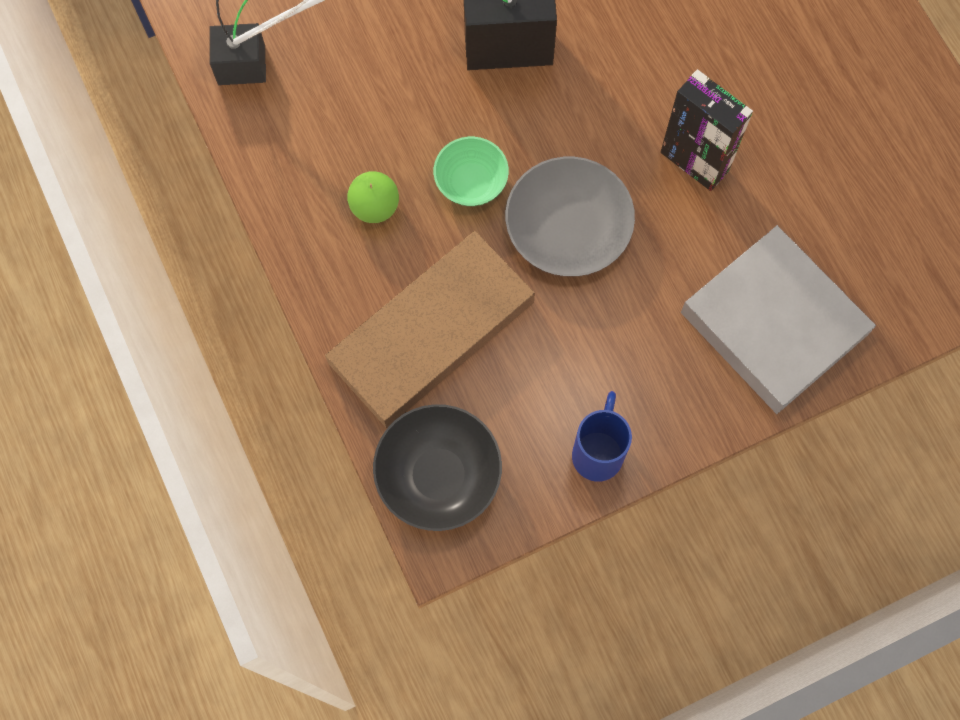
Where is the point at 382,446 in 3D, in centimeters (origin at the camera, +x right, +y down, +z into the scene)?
(-12.2, 10.8, 171.1)

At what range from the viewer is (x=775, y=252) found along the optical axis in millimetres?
1780

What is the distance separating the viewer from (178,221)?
272.5 centimetres

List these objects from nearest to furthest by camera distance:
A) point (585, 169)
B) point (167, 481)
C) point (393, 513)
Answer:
point (167, 481) → point (393, 513) → point (585, 169)

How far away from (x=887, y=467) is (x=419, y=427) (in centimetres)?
119.2

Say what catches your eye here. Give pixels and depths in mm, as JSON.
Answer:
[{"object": "box", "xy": [430, 328], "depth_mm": 1757}, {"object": "mug", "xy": [601, 443], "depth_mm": 1747}]

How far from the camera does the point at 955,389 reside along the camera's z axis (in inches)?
102.93

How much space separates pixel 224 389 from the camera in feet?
8.606

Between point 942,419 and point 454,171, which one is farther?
point 942,419

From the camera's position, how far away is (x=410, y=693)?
96.72 inches

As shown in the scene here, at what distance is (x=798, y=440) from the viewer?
8.489 ft

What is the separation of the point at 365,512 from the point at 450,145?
3.065ft

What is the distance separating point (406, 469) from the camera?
1.738 metres

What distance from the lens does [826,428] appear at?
259.4 cm

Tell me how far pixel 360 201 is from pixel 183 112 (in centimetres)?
114.1

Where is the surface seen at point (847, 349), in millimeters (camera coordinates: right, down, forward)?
(468, -13, 1741)

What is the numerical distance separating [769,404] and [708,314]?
0.460 feet

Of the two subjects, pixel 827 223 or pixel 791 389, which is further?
pixel 827 223
